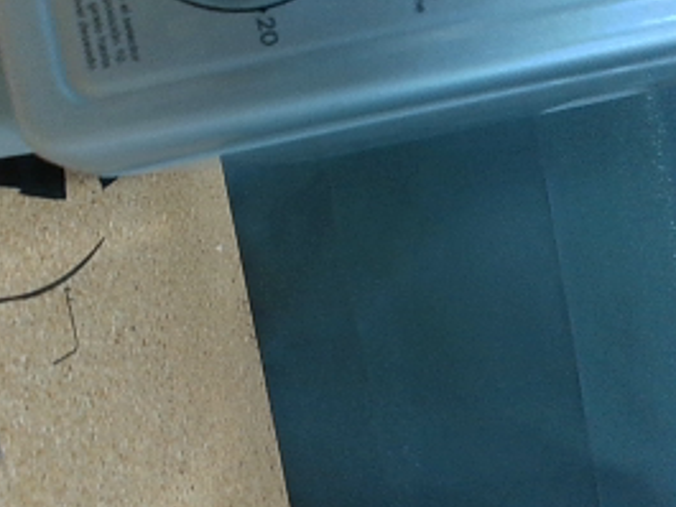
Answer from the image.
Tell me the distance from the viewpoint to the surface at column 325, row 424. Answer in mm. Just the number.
508
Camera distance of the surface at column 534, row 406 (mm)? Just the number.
482
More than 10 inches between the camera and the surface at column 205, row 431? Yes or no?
yes
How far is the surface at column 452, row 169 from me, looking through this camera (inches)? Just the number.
18.6
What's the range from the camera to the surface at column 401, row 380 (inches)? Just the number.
19.5
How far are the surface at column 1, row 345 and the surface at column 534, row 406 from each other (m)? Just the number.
0.339
